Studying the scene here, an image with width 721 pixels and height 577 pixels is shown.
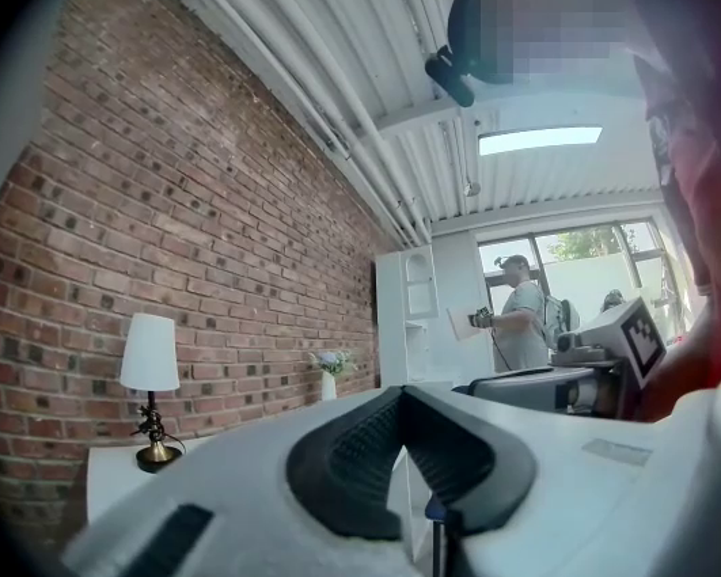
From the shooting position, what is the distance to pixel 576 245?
6.926 ft

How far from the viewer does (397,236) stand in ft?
9.36

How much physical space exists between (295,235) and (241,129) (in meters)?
0.64

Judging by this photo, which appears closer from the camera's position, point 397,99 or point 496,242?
point 397,99

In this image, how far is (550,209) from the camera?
6.831ft

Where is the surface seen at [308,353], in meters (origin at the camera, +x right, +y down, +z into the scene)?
(-0.291, 0.359, 1.112)

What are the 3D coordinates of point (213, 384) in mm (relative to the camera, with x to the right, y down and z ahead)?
(-550, 348, 654)

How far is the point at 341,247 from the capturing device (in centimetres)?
157.7

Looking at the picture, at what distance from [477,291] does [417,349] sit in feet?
4.07

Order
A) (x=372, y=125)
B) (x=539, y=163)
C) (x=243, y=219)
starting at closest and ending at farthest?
1. (x=243, y=219)
2. (x=372, y=125)
3. (x=539, y=163)

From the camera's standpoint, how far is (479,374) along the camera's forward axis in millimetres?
2210

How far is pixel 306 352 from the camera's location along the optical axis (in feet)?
3.60

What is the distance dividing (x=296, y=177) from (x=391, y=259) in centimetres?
106.7

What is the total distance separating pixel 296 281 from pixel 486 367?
244.5cm

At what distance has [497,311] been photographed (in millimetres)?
2523

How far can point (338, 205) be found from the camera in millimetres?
1626

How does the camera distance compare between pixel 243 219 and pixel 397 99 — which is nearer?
pixel 243 219

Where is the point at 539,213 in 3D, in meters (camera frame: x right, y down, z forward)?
(2.519, -1.099, 2.165)

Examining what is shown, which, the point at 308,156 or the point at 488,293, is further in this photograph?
the point at 488,293

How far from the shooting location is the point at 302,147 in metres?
1.27

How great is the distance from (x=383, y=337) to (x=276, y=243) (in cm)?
114.7

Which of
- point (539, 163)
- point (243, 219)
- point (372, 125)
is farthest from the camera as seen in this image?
point (539, 163)

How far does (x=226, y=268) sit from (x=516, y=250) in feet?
11.36
